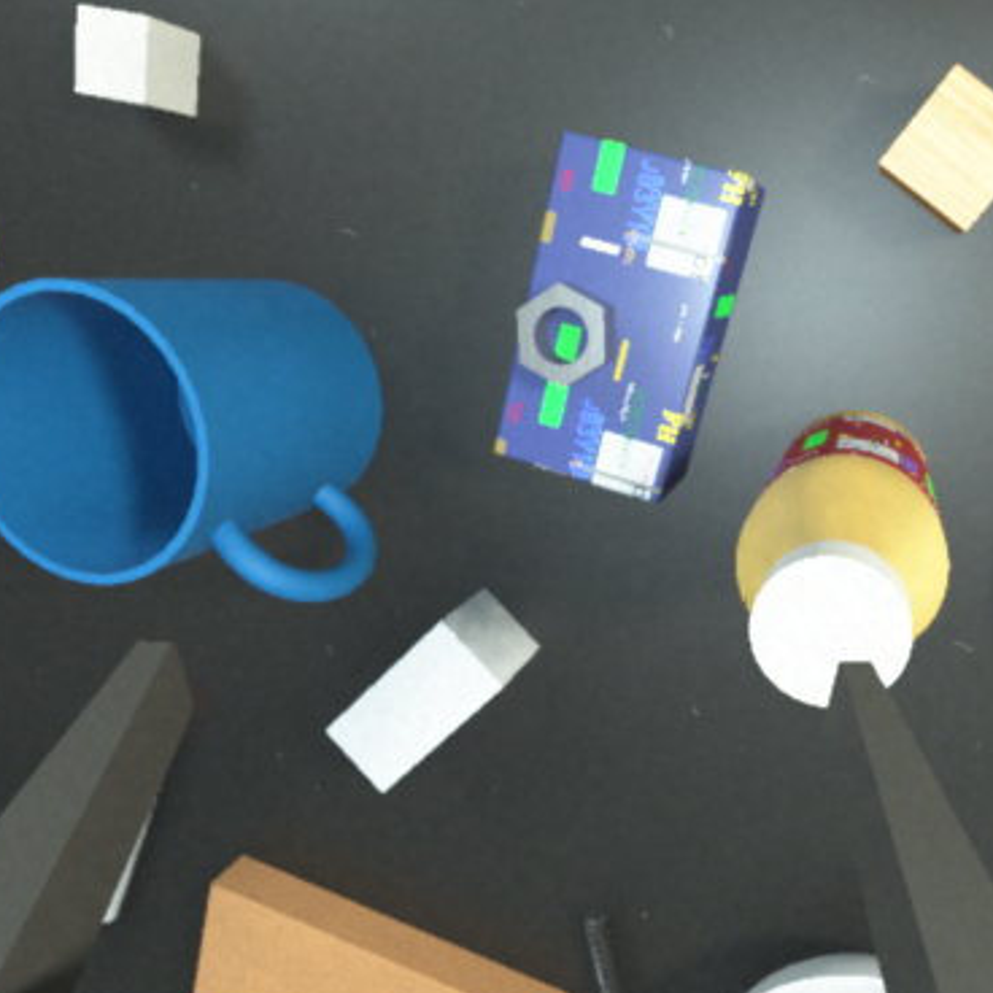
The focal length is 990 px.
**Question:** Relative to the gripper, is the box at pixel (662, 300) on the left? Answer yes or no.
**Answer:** no

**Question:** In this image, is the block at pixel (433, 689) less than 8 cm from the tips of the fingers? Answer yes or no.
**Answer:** no

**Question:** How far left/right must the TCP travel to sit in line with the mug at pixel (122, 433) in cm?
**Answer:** 15.7 cm left

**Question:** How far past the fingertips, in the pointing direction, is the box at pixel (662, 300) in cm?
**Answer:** approx. 15.2 cm

